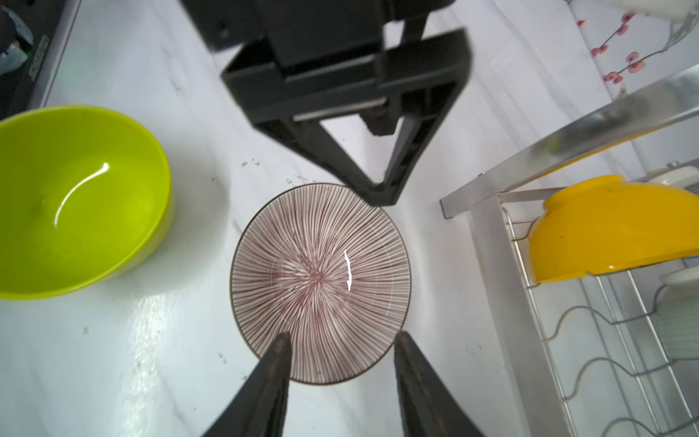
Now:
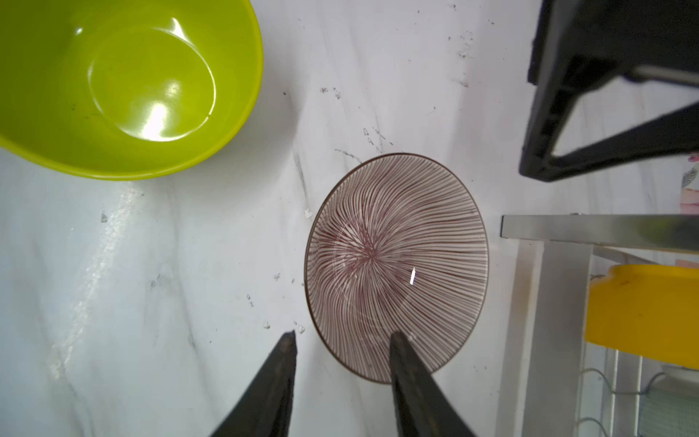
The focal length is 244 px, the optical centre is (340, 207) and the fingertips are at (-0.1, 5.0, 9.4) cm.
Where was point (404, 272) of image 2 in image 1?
[351, 282]
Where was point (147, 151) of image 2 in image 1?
[107, 262]
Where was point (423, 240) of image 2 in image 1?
[358, 248]
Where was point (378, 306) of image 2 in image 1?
[335, 320]
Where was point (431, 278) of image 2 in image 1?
[371, 278]
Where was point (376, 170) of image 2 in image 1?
[282, 208]
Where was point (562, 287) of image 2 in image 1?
[495, 241]
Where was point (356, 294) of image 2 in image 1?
[313, 317]
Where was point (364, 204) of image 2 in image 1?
[295, 238]
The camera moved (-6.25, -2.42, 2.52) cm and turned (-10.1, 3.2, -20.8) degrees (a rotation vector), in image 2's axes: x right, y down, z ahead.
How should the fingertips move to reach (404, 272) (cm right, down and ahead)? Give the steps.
In image 1: (351, 282)
Lens distortion: small
With the camera's turn undone = (351, 282) rotated by (10.1, -3.2, 20.8) degrees = (319, 235)
Parallax in x = 319 − 404 = -85 px
Pixels from centre = 319 − 340 = -21 px
Depth = (focal length × move right − pixels from centre × move ahead) / parallax = (244 × (-6.25) − (-21) × 2.52) / (-85) = (-1525 − (-52.92)) / (-85) = -1472.08 / (-85) = 17.3 cm
Right of the camera ≈ 4.5 cm
Down from the camera ≈ 4.3 cm
From the fingertips = (right, down, depth) − fingertips = (4.5, 4.3, 17.3) − (-0.1, 5.0, 9.4) = (4.6, -0.7, 7.9) cm
Between the fingers? no
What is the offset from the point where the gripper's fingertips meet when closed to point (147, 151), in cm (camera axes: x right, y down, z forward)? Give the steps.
In image 1: (107, 262)
Lens distortion: small
With the camera's turn undone = (107, 262) rotated by (10.1, -3.2, 20.8) degrees = (81, 127)
Parallax in x = 81 − 147 = -66 px
Pixels from centre = 81 − 340 = -259 px
Depth = (focal length × move right − pixels from centre × move ahead) / parallax = (244 × (-6.25) − (-259) × 2.52) / (-66) = (-1525 − (-652.68)) / (-66) = -872.32 / (-66) = 13.2 cm
Right of the camera ≈ -10.5 cm
Down from the camera ≈ -2.8 cm
From the fingertips = (right, down, depth) − fingertips = (-10.5, -2.8, 13.2) − (-0.1, 5.0, 9.4) = (-10.4, -7.8, 3.8) cm
Between the fingers? no
